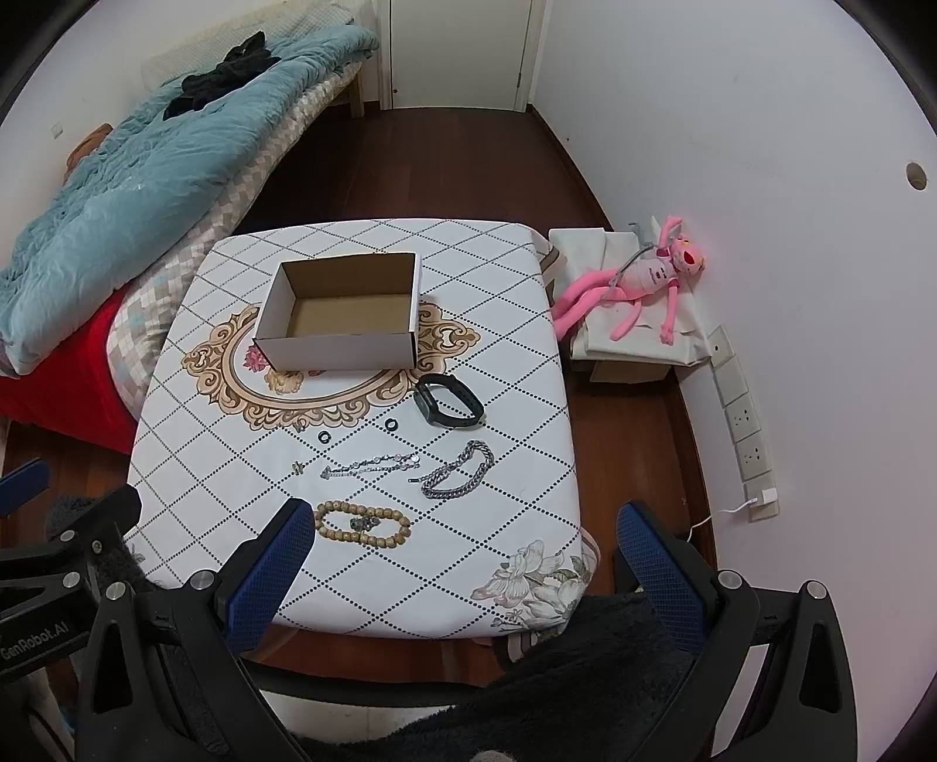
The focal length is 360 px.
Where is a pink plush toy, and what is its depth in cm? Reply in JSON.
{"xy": [642, 279], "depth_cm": 76.8}
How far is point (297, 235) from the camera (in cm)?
50.0
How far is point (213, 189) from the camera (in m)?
0.49
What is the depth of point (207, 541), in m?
0.30
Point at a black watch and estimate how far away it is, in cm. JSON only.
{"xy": [427, 405], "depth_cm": 35.5}
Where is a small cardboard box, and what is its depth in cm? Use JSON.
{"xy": [337, 313], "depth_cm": 43.1}
